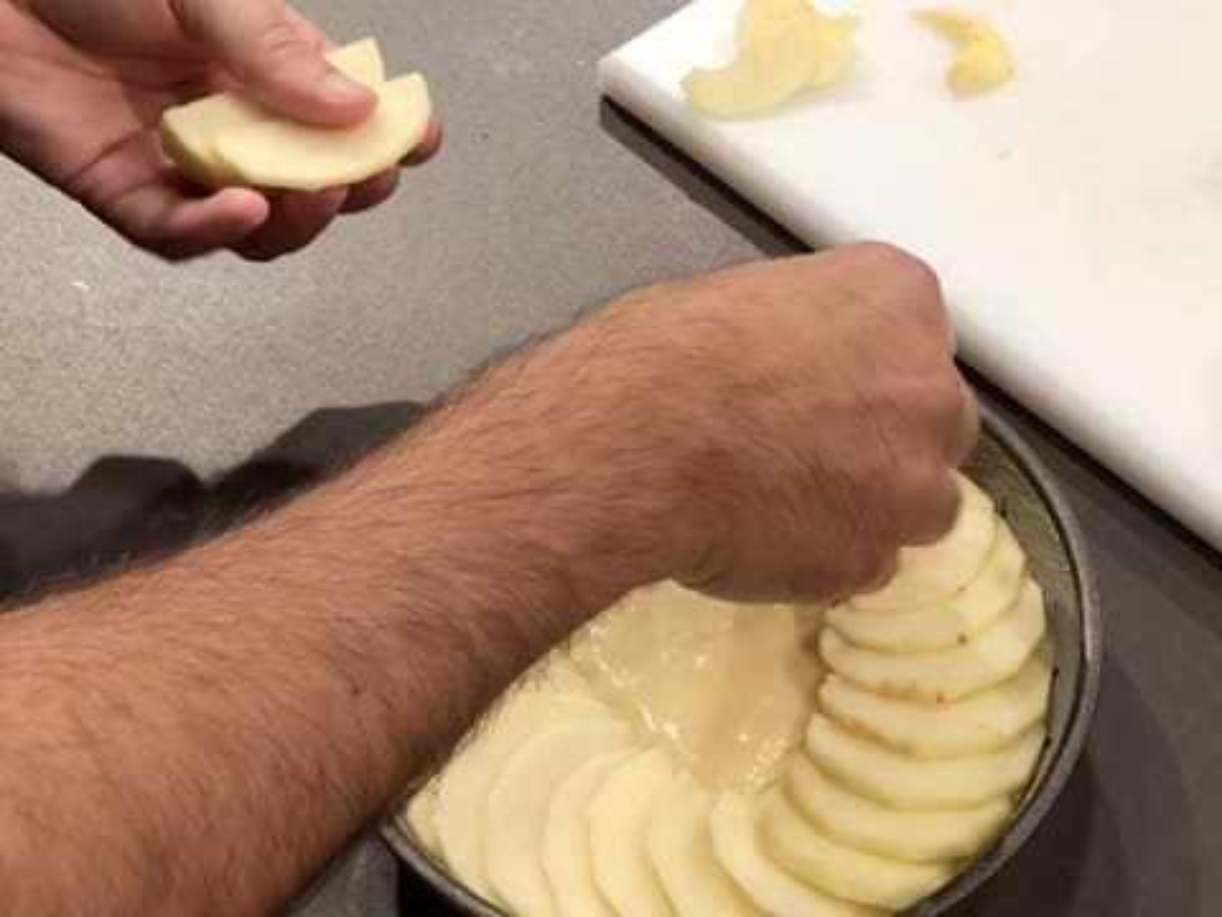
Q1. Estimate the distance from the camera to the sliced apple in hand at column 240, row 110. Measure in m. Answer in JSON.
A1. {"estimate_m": 0.856}

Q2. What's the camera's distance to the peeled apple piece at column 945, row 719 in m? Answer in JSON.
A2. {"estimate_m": 0.789}

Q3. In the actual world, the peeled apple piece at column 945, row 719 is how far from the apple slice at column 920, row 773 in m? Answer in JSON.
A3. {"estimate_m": 0.018}

